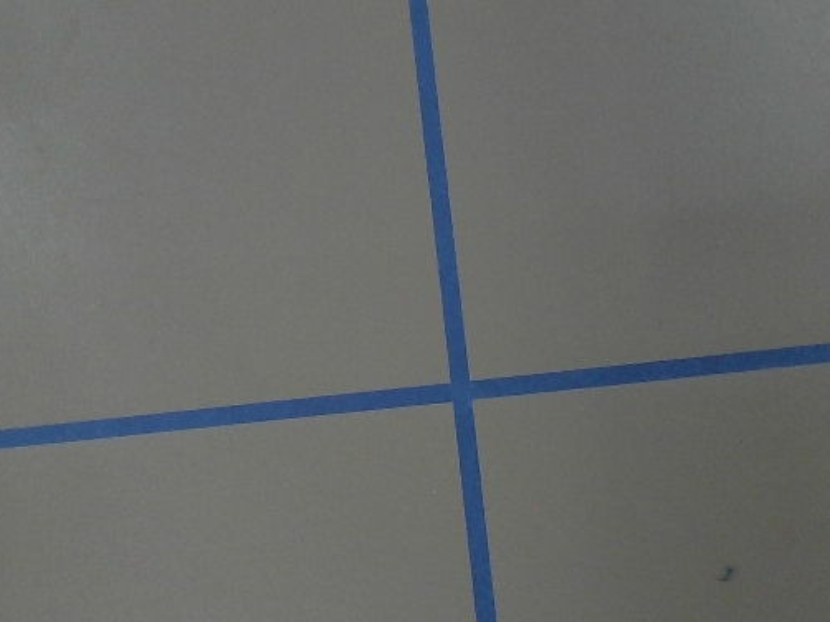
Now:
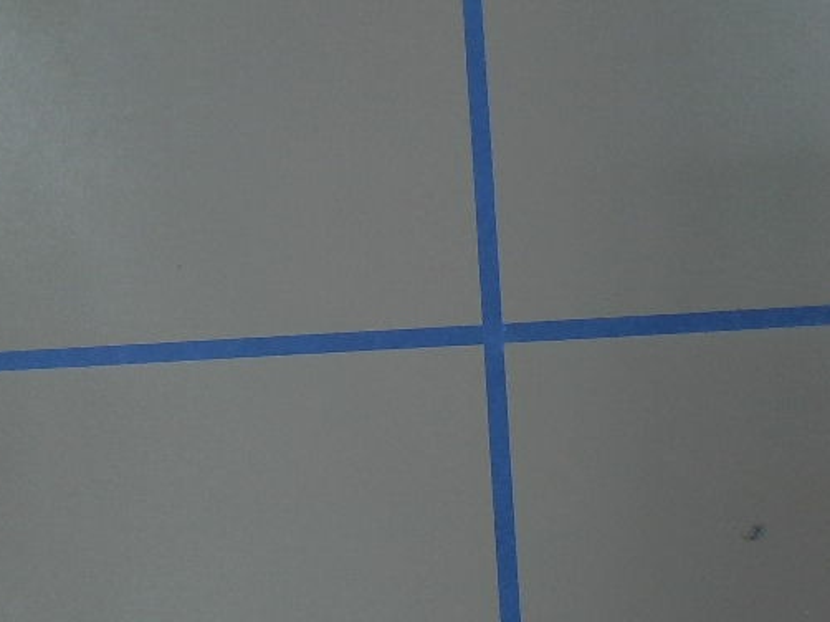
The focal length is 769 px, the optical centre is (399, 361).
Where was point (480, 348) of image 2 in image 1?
[449, 405]
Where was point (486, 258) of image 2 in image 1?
[451, 318]
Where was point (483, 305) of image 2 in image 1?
[450, 364]
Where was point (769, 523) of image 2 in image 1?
[742, 564]
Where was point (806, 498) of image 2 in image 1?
[775, 538]
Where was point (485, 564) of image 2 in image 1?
[465, 620]
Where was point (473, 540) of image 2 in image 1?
[452, 596]
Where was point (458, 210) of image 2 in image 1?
[421, 273]
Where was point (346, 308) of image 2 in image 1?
[317, 373]
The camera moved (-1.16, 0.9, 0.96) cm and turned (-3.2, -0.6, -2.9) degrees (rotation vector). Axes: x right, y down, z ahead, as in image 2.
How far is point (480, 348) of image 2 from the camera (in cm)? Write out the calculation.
Match in image 1: (449, 405)
Lens distortion: small
Corrected for the turn = (449, 405) rotated by (3.2, 0.6, 2.9) degrees = (456, 365)
Parallax in x = 456 - 480 = -24 px
Pixels from centre = 456 - 399 = 57 px
Depth = (focal length · move right - pixels from centre · move ahead) / parallax = (769 · (-1.16) - 57 · 0.96) / (-24) = (-892.04 - 54.72) / (-24) = -946.76 / (-24) = 39.4 cm
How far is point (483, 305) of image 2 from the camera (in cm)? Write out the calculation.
Match in image 1: (450, 364)
Lens distortion: small
Corrected for the turn = (450, 364) rotated by (3.2, 0.6, 2.9) degrees = (459, 324)
Parallax in x = 459 - 483 = -24 px
Pixels from centre = 459 - 399 = 60 px
Depth = (focal length · move right - pixels from centre · move ahead) / parallax = (769 · (-1.16) - 60 · 0.96) / (-24) = (-892.04 - 57.6) / (-24) = -949.64 / (-24) = 39.6 cm
